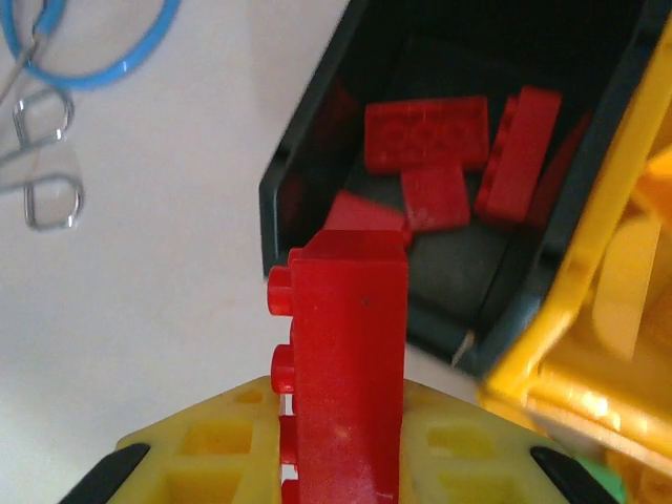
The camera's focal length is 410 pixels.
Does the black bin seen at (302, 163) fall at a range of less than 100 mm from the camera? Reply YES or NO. NO
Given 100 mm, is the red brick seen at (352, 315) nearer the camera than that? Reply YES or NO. YES
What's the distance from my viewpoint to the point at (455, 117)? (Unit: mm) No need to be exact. Approximately 216 mm
